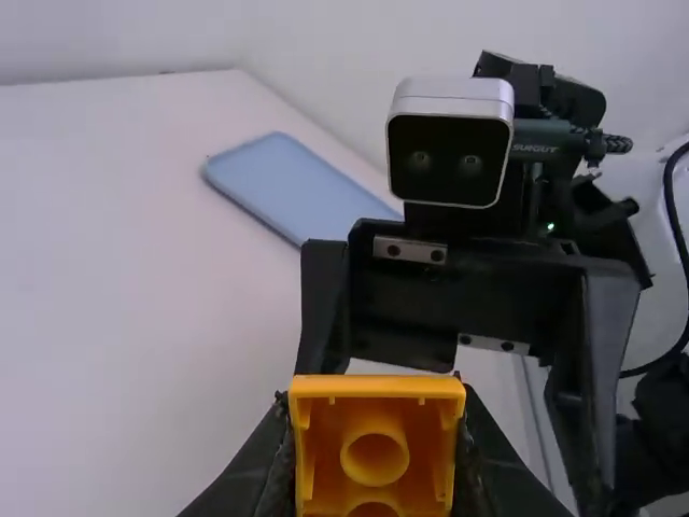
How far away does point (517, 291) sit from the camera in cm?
17.4

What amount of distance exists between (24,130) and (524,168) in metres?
0.433

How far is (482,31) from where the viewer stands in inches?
29.41

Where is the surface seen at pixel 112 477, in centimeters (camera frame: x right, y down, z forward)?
(-13.2, 11.7, 22.7)

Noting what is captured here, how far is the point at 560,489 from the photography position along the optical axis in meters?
0.443

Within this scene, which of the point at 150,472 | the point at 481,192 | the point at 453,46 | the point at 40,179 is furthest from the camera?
the point at 453,46

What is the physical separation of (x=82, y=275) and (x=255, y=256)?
0.547 ft

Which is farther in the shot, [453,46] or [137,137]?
[453,46]

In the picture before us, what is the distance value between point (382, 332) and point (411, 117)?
10.6 centimetres

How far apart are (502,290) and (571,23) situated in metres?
0.750

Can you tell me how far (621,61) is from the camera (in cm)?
72.3

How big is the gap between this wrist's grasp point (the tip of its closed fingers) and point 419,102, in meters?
0.092

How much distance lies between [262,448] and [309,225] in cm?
48.7

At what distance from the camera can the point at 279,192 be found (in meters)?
0.567

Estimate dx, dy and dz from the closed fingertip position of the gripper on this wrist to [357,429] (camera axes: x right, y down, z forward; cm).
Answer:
(0.0, -0.5, -2.0)

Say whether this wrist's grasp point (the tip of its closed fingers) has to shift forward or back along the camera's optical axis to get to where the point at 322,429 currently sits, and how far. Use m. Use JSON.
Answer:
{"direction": "back", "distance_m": 0.017}

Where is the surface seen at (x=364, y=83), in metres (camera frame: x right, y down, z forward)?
(0.021, -0.356, 0.833)

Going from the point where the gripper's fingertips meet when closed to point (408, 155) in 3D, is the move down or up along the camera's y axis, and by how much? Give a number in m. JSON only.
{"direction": "up", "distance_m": 0.069}

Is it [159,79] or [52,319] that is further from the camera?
[159,79]

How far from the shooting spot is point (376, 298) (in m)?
0.195

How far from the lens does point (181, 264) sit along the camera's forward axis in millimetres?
371

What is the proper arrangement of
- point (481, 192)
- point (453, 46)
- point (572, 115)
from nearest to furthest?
point (481, 192)
point (572, 115)
point (453, 46)

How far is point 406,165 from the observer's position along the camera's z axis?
0.140m

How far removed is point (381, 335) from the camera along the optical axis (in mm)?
200

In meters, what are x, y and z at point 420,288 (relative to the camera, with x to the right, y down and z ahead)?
(0.029, 0.011, 0.182)

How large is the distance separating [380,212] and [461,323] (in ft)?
1.772

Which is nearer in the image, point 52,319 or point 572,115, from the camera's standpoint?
point 572,115
